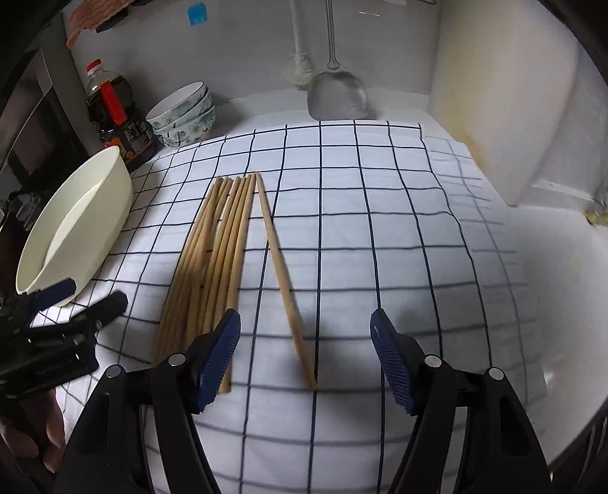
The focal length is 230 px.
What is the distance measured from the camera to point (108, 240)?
0.216m

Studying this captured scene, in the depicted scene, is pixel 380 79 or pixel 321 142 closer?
pixel 321 142

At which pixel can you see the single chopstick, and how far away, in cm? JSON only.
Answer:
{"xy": [283, 274], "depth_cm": 19.1}

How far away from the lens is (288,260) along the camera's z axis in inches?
7.84

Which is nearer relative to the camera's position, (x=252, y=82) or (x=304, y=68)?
(x=304, y=68)

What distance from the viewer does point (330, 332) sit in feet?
0.536

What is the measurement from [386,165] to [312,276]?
171mm

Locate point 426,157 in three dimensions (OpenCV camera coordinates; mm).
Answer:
(157, -130, 252)

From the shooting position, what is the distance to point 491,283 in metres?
0.162

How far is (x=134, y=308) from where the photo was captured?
7.32 inches

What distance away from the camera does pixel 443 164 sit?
0.246m

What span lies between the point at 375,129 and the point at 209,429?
367mm

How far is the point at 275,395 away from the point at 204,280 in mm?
115

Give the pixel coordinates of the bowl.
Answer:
(87,228)

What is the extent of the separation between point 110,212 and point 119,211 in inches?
0.76

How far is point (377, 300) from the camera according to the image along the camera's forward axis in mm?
172

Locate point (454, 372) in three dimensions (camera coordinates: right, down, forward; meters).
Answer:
(0.053, 0.040, 0.064)

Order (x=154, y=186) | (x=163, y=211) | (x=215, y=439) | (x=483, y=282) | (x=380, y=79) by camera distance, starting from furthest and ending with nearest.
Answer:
(x=380, y=79), (x=154, y=186), (x=163, y=211), (x=483, y=282), (x=215, y=439)

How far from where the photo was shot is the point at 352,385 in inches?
5.53
